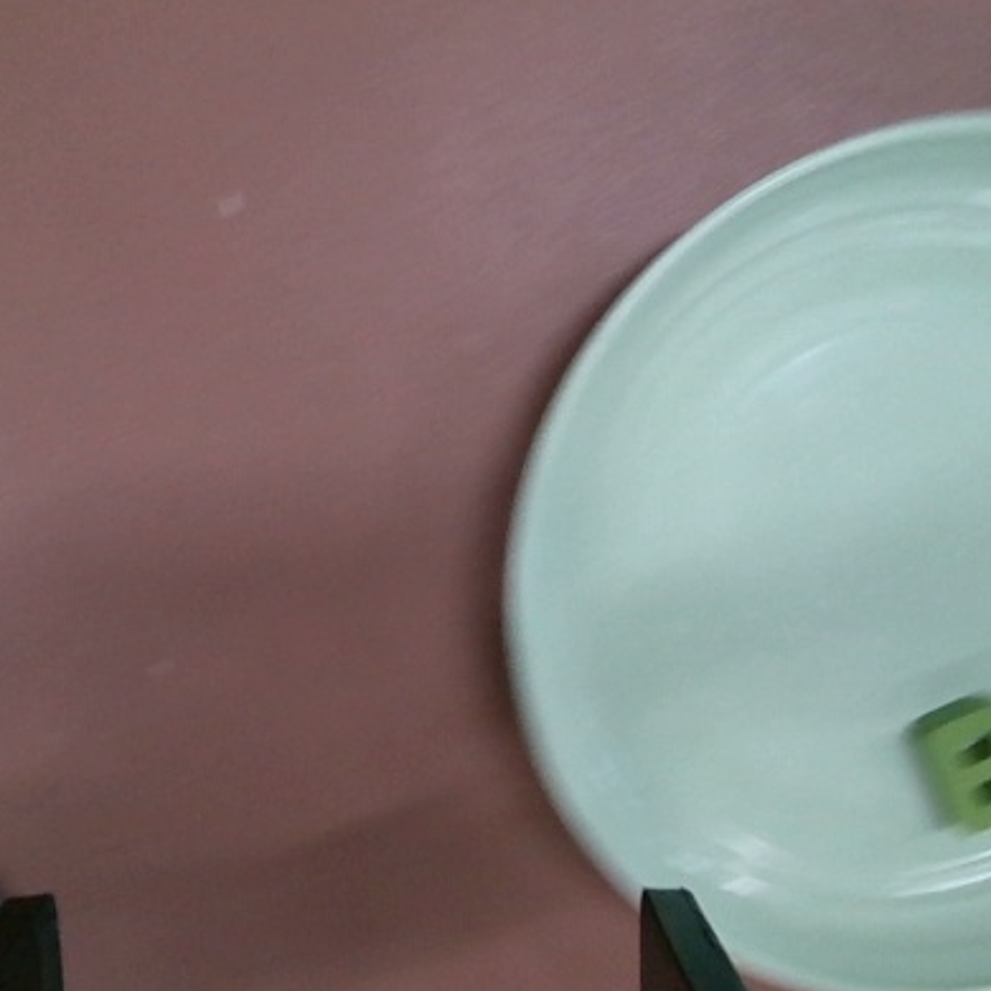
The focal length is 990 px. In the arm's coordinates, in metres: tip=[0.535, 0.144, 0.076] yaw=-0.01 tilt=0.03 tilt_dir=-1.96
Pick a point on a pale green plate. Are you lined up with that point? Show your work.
Pale green plate: pixel (875, 463)
Where the gripper would land: (372, 744)
Offset right in the picture ≈ 0.120 m
Offset up in the picture ≈ 0.068 m
Picture right, in the arm's axes = (cos(yaw), sin(yaw)) = (cos(-0.01), sin(-0.01)) = (1.000, -0.010)
Picture up, in the arm's axes = (-sin(yaw), cos(yaw)) = (0.010, 1.000)
Move = offset right * picture right + offset up * picture up = 0.120 * (1.000, -0.010) + 0.068 * (0.010, 1.000) = (0.121, 0.067) m
Target = tip + move = (0.535, 0.144) + (0.121, 0.067) = (0.656, 0.211) m
Distance to move = sqrt(0.121^2 + 0.067^2) = 0.138 m
Lined up (within 0.02 m)? 0.138 >= 0.02, so no
